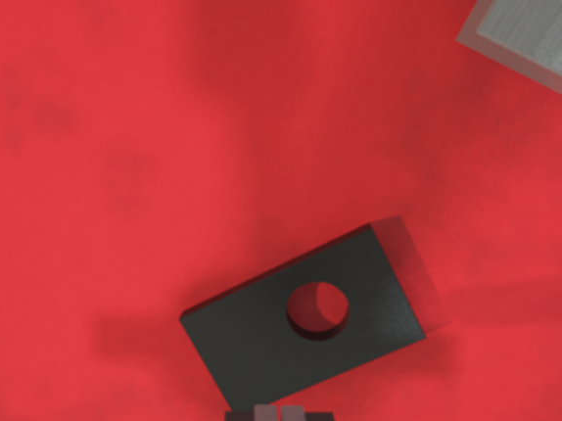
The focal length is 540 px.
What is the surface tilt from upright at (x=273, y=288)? roughly 90°
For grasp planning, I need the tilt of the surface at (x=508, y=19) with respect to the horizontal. roughly 0°
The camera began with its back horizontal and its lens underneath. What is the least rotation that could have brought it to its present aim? roughly 12°
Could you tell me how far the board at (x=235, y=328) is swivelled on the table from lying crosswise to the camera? roughly 27°
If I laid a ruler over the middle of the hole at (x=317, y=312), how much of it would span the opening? roughly 2.3 centimetres
